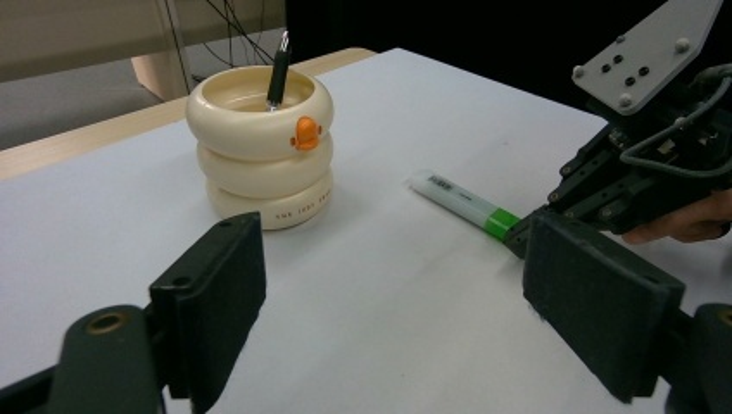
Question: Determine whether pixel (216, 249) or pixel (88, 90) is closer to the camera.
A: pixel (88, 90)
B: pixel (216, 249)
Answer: B

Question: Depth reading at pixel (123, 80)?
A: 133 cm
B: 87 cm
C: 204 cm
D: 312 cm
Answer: C

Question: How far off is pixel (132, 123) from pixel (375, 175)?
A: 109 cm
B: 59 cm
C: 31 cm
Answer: C

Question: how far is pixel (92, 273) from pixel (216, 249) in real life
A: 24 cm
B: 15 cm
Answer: A

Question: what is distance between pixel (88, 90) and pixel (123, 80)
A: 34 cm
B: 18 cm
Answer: B

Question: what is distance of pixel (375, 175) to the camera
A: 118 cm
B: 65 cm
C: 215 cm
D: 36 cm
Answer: D

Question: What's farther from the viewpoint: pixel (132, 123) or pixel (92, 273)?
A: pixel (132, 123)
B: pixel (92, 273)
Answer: A

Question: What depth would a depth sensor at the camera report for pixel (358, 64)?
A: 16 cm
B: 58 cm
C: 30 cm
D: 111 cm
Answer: B

